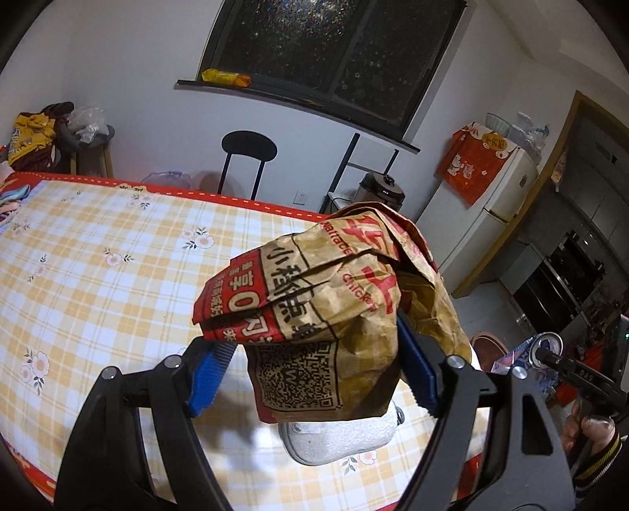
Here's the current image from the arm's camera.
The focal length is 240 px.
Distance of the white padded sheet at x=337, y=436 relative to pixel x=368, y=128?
about 152.3 centimetres
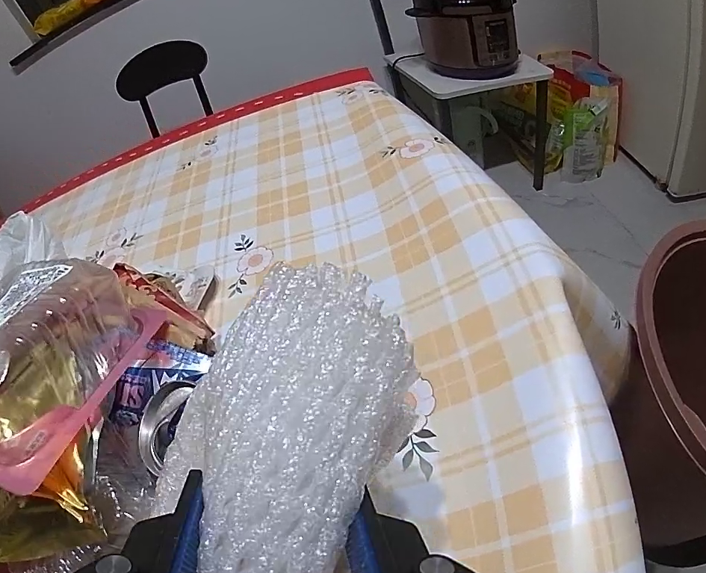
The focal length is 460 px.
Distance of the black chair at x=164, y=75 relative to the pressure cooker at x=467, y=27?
about 74.8 centimetres
